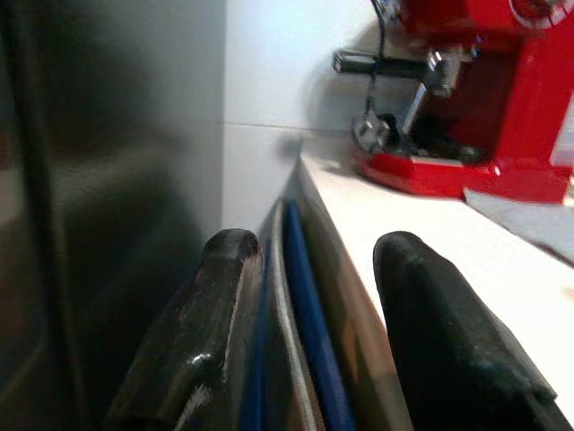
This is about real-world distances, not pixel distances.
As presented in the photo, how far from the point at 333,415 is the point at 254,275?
148 mm

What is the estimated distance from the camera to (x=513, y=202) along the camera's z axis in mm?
437

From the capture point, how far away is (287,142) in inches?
24.77

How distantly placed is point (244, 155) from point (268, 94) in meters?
0.109

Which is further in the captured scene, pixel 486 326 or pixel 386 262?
pixel 386 262

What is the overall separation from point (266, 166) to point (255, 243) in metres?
0.553

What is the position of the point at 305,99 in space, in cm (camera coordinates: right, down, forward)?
(3.0, -19.4, 60.9)

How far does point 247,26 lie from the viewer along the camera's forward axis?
565mm

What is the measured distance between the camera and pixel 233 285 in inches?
2.73

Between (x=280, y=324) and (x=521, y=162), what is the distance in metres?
0.357

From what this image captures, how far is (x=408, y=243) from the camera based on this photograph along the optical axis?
9.0 centimetres

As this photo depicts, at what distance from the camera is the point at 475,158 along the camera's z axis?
0.440 metres

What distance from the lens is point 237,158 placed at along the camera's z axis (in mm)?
632

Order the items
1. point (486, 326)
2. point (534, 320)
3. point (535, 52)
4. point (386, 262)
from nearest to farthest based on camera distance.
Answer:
point (486, 326)
point (386, 262)
point (534, 320)
point (535, 52)

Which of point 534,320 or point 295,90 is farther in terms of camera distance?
point 295,90

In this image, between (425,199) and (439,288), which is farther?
(425,199)

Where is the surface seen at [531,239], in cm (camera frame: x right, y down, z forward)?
(22.5, 2.2, 33.3)

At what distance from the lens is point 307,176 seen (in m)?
0.515

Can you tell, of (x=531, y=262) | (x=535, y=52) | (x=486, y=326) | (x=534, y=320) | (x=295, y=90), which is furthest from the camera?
(x=295, y=90)

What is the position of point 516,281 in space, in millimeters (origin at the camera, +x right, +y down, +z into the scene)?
(153, 44, 242)

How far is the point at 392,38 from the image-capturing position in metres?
0.464

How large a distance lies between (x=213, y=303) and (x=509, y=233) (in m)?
0.357

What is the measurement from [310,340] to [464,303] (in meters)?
0.209
